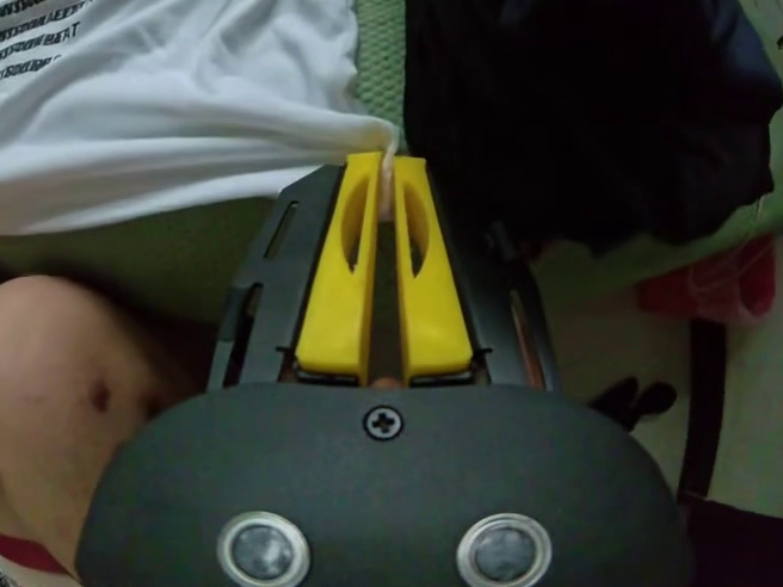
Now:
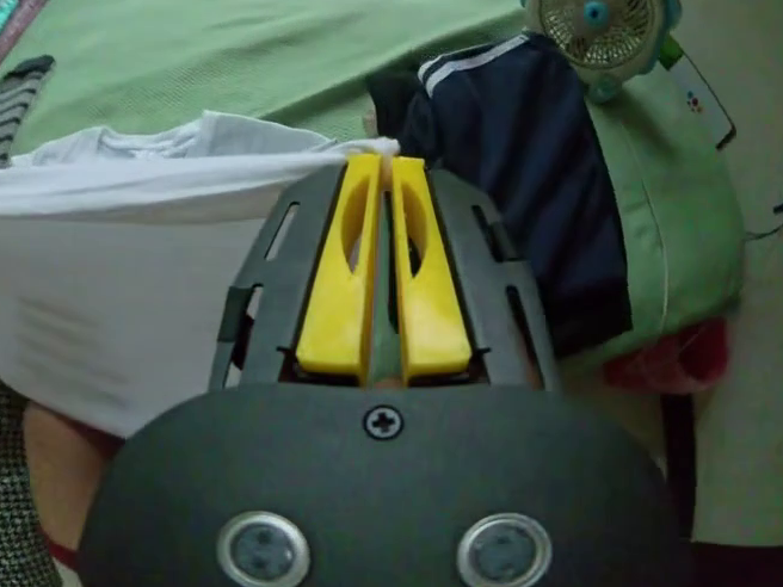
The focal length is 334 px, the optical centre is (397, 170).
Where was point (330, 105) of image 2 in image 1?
out of view
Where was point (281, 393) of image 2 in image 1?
on the gripper
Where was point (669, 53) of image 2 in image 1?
out of view
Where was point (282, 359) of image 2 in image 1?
on the gripper
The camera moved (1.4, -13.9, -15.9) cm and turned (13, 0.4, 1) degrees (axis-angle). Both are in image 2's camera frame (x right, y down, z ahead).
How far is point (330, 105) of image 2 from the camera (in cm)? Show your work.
Same point in image 1: out of view, so can't triangulate
Depth ~ 47.7 cm
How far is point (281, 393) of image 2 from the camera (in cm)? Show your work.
Same point in image 1: it moves with the camera, so can't triangulate
Depth ~ 4.8 cm
